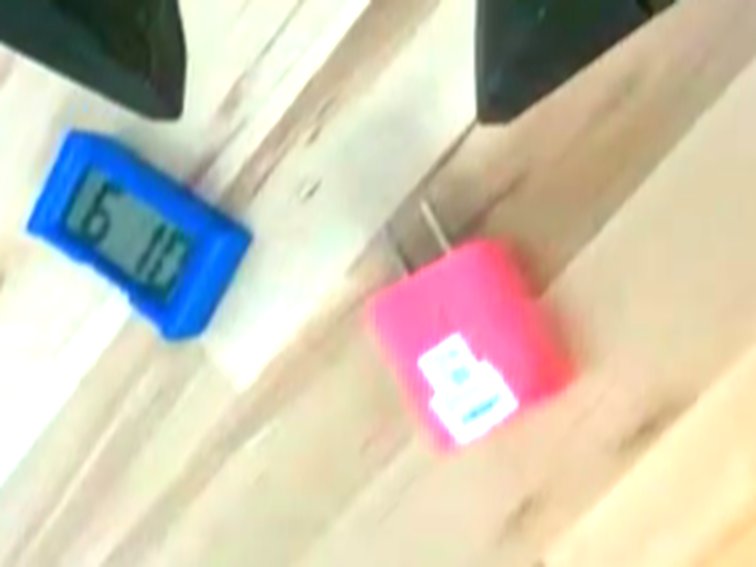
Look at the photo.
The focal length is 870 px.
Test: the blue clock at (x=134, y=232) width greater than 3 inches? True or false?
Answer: False
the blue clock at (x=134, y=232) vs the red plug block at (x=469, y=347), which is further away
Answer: The blue clock
